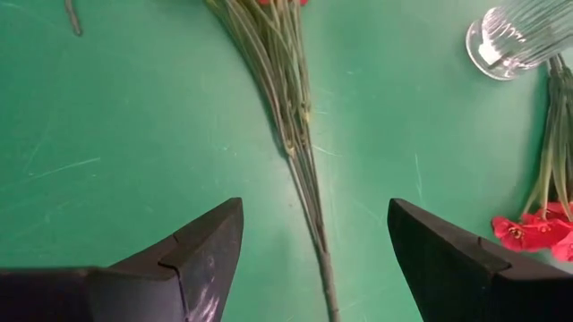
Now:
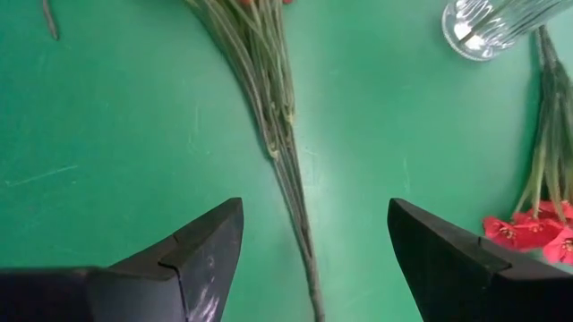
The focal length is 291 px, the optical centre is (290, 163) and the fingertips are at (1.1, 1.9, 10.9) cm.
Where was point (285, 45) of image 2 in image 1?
[302, 44]
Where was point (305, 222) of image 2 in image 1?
[320, 218]
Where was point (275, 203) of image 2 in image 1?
[290, 199]
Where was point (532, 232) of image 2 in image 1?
[540, 231]
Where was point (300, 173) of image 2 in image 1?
[315, 170]
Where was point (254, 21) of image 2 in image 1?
[273, 19]
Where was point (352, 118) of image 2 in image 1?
[366, 119]
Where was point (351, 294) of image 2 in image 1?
[365, 290]
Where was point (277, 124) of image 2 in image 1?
[294, 122]
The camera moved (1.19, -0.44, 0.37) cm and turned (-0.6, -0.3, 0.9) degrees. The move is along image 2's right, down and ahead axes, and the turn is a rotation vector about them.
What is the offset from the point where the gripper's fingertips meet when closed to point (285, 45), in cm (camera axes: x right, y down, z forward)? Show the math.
Match in image 1: (302, 44)
Lens distortion: small
Without the rotation = (302, 44) rotated by (0.6, 0.3, -0.9) degrees = (302, 40)
Disparity in x = 302 - 285 = 17 px
Pixels from centre = 302 - 290 = 12 px
Depth = (focal length × move right - pixels from centre × move ahead) / disparity = (291 × 1.19 - 12 × 0.37) / 17 = (346.29 - 4.44) / 17 = 341.85 / 17 = 20.1 cm
Right of the camera = (x - centre x) × depth / focal length = (285 - 290) × 20.1 / 291 = -0.3 cm
Down from the camera = (y - centre y) × depth / focal length = (45 - 163) × 20.1 / 291 = -8.2 cm
Offset = (right, down, depth) - fingertips = (-0.3, -8.2, 20.1) - (1.1, 1.9, 10.9) = (-1.4, -10.1, 9.2) cm
Is that point where the fingertips would close? no
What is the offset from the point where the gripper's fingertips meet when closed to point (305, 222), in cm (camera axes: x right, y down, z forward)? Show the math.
Match in image 1: (320, 218)
Lens distortion: small
Without the rotation = (320, 218) rotated by (0.6, 0.3, -0.9) degrees = (322, 214)
Disparity in x = 322 - 305 = 17 px
Pixels from centre = 322 - 290 = 32 px
Depth = (focal length × move right - pixels from centre × move ahead) / disparity = (291 × 1.19 - 32 × 0.37) / 17 = (346.29 - 11.84) / 17 = 334.45 / 17 = 19.7 cm
Right of the camera = (x - centre x) × depth / focal length = (305 - 290) × 19.7 / 291 = 1.0 cm
Down from the camera = (y - centre y) × depth / focal length = (222 - 163) × 19.7 / 291 = 4.0 cm
Offset = (right, down, depth) - fingertips = (1.0, 4.0, 19.7) - (1.1, 1.9, 10.9) = (-0.1, 2.1, 8.8) cm
Is that point where the fingertips would close? no
